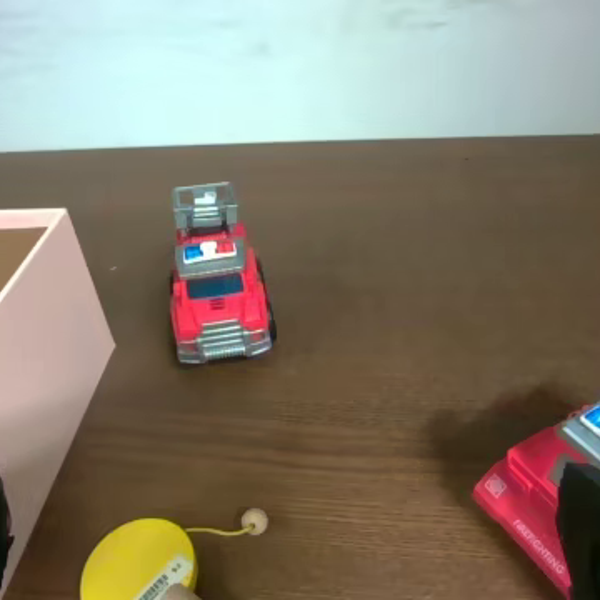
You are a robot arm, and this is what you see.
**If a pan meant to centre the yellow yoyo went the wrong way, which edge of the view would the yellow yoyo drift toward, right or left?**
left

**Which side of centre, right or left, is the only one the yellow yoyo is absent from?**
right

